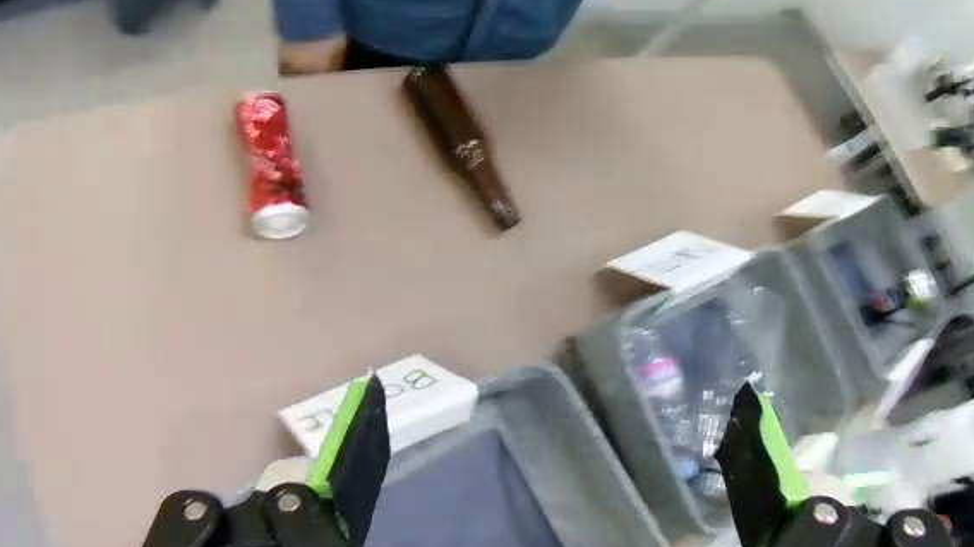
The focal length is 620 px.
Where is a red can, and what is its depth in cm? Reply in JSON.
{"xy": [276, 201], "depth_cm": 44.7}
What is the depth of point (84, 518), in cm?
33.9
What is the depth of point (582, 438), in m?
0.461
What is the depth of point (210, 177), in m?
0.473
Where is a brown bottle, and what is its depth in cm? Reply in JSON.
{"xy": [451, 124], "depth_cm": 54.3}
